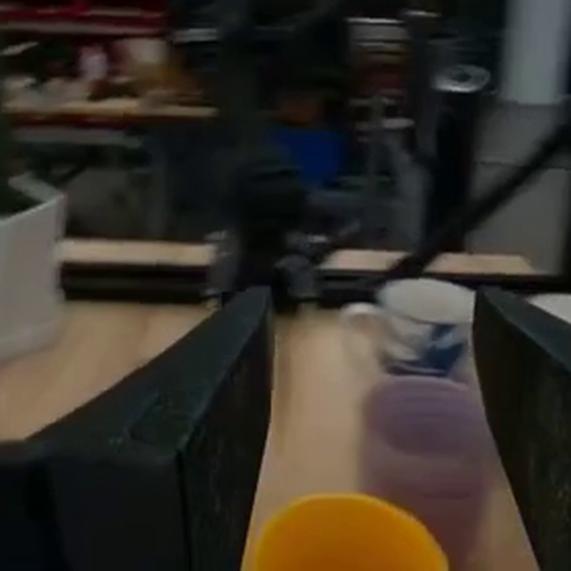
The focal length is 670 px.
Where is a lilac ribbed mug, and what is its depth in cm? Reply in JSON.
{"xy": [428, 448], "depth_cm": 38.7}
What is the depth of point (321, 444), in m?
0.528
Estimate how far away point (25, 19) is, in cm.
355.9
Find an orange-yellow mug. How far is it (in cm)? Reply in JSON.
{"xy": [335, 530], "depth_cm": 32.9}
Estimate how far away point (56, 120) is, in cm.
297.7
